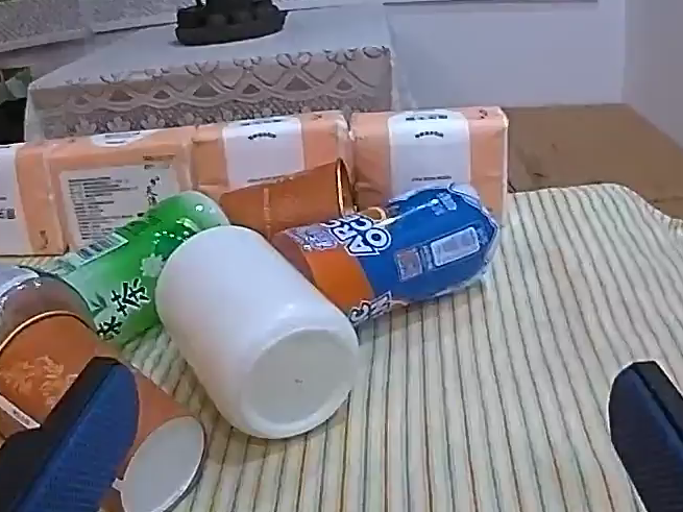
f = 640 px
Quick one: depth of the green bottle? Tell me briefly. -> It's about 339 millimetres away.
Teleop here, how wide is the white container near <272, 350> so I can set the jaws? Tell me briefly. -> Probably around 66 millimetres.
For this image, determine the depth of the white container near <272, 350>. Tell me briefly. -> Close to 257 millimetres.
